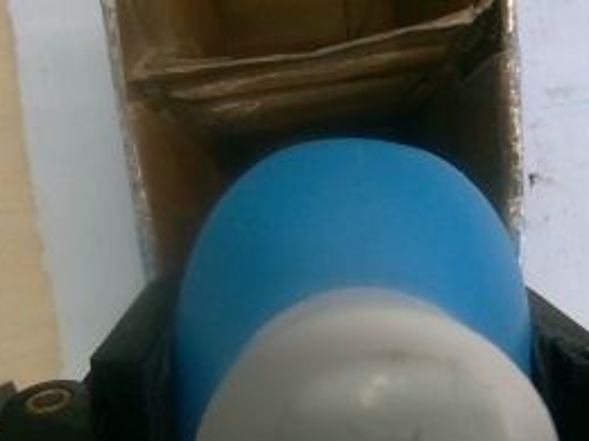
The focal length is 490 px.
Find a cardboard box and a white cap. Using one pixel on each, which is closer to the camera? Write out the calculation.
Cardboard box: at (248, 82), depth ≈ 16.1 cm
White cap: at (377, 437), depth ≈ 5.4 cm
Depths: 5.4 < 16.1
Closer: white cap
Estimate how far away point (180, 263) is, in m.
0.153
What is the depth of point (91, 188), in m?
0.314
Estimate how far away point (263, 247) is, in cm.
7.7
